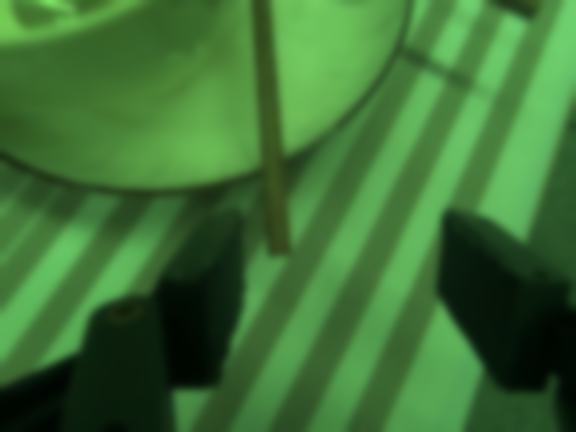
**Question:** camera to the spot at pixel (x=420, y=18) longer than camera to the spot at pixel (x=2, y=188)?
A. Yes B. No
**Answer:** A. Yes

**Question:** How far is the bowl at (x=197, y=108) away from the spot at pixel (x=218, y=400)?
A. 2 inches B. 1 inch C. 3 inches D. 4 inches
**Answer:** D. 4 inches

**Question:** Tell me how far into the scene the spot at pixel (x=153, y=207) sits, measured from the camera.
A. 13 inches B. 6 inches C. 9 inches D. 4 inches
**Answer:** B. 6 inches

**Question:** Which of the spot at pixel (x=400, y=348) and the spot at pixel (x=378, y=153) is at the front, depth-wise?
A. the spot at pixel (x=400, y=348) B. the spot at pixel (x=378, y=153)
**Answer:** A. the spot at pixel (x=400, y=348)

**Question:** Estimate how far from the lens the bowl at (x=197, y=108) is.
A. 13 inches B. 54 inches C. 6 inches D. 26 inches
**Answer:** C. 6 inches

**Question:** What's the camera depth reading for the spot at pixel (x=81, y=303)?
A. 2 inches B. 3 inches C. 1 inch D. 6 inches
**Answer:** D. 6 inches

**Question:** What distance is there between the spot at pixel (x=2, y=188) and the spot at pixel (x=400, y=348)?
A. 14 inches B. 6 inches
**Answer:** B. 6 inches

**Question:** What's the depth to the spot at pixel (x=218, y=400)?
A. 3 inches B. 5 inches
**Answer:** B. 5 inches

